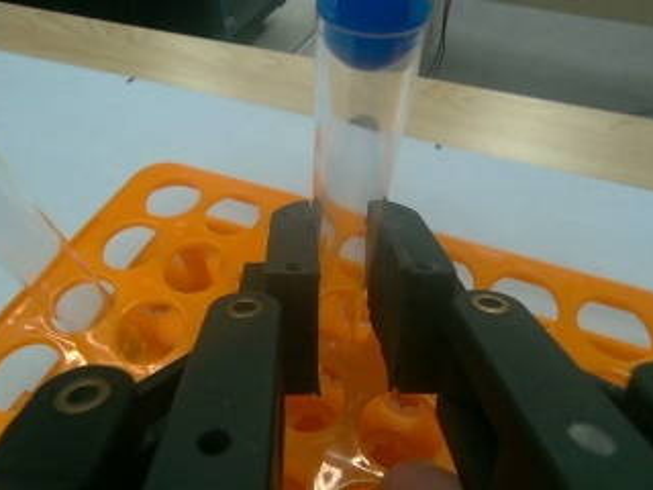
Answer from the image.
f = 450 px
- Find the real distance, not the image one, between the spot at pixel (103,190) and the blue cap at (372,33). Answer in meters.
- Approximately 0.205 m
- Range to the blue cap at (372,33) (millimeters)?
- Approximately 52 mm
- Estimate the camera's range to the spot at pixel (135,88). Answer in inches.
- Approximately 11.0 in
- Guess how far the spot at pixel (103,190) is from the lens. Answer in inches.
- Approximately 8.6 in
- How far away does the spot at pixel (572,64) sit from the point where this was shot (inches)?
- Approximately 62.8 in
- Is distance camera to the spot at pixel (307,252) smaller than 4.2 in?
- Yes
